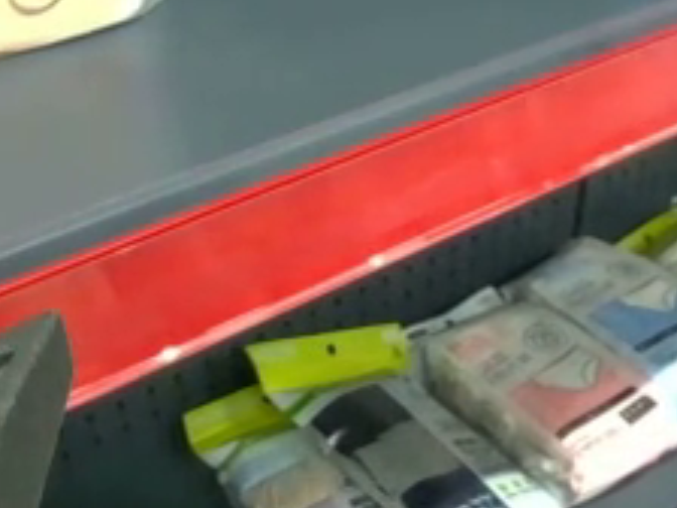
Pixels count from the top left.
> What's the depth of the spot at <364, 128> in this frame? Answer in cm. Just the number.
33.8
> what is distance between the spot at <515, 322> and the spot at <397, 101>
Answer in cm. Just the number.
50.2
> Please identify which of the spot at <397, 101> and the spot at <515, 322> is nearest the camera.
spot at <397, 101>
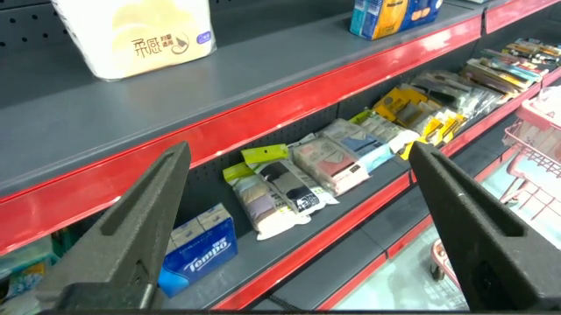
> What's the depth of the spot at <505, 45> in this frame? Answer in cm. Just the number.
121.7
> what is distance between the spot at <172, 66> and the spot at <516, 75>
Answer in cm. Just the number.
120.4
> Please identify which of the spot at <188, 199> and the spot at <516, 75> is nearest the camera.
spot at <188, 199>
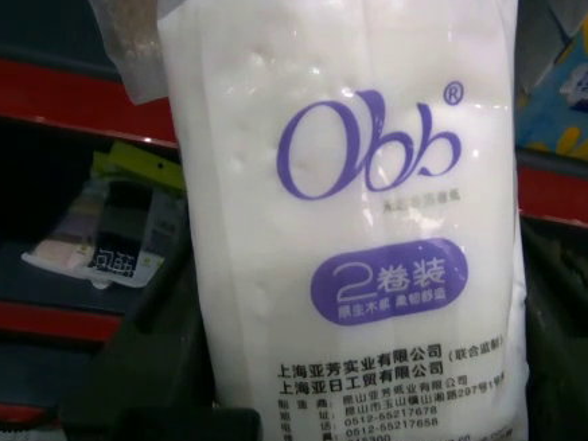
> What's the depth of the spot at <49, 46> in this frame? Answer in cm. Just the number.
31.2
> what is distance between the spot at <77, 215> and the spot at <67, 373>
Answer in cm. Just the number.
41.1
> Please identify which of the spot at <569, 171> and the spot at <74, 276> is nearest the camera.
spot at <569, 171>
